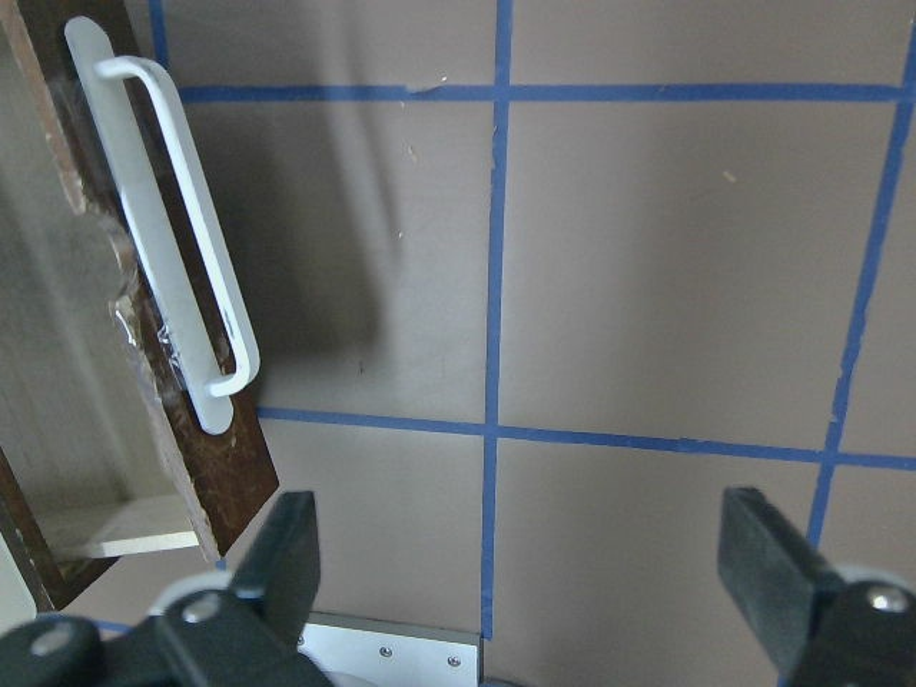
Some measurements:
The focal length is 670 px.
Prompt: The white handle at <100, 70>: offset from the fingertips, in the hand frame? In meters, please.
Response: left 0.185 m, up 0.130 m and forward 0.175 m

